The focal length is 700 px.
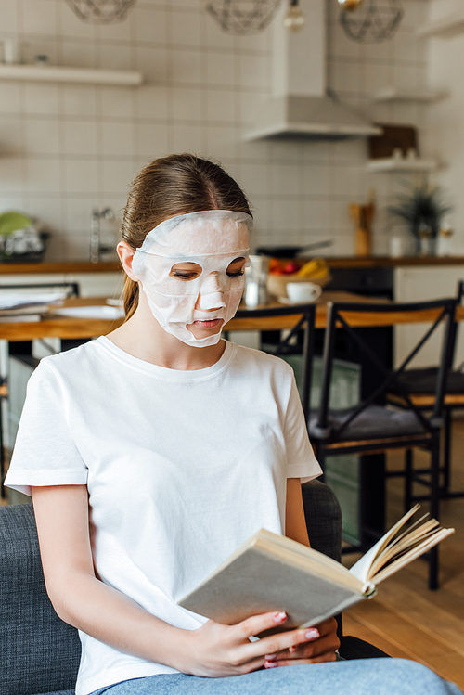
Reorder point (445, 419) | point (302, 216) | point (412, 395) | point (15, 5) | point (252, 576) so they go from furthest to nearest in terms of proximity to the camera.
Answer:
point (302, 216), point (15, 5), point (445, 419), point (412, 395), point (252, 576)

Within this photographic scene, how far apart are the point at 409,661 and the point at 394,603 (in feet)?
4.67

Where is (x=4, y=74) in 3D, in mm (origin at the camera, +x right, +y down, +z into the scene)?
(-1300, -1557, 4004)

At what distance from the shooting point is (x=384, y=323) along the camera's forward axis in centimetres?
222

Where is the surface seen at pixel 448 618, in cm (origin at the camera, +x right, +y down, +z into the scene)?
(62, 77, 200)

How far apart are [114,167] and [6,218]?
0.77 meters

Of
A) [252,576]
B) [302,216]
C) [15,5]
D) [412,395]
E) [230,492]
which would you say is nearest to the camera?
[252,576]

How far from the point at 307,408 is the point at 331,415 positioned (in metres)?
0.21

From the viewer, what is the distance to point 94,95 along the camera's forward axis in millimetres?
4371

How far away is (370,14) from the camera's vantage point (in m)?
4.90

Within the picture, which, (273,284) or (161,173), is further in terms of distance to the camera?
(273,284)

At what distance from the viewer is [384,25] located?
4980 mm

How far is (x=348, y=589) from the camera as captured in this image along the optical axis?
717mm

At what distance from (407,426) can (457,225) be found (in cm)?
314

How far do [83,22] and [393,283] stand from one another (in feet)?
8.14

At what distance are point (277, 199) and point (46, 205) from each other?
1553 millimetres

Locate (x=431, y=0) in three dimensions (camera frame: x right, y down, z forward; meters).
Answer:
(1.44, -2.51, 5.07)

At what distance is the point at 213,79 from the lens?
4629mm

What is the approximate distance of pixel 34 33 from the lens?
4211mm

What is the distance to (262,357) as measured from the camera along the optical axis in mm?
1101

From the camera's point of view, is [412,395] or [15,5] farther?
[15,5]

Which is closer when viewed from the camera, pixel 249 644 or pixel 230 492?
pixel 249 644

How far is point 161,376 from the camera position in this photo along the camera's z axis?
1.00 meters
